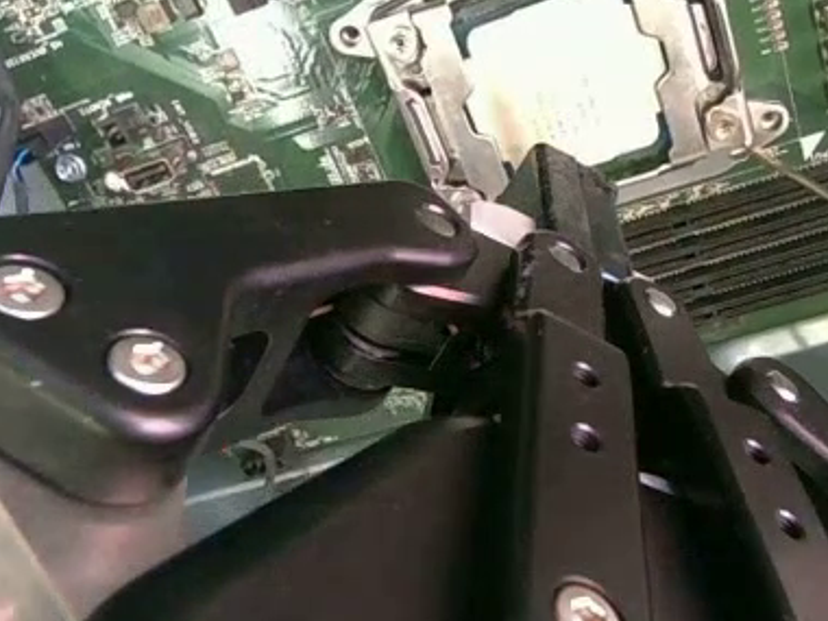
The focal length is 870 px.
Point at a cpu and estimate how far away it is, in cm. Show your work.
Position in the image: (561, 86)
Endpoints: (466, 97), (664, 63)
Apparent span = sqrt((664 - 466)^2 + (97 - 63)^2) = 201 px
Actual span: about 5.0 cm
Depth = focal length * actual span / apparent span = 870 * 5.0 / 201 = 21.6 cm
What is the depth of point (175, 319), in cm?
7.6
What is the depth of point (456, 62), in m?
0.21
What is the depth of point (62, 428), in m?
0.07
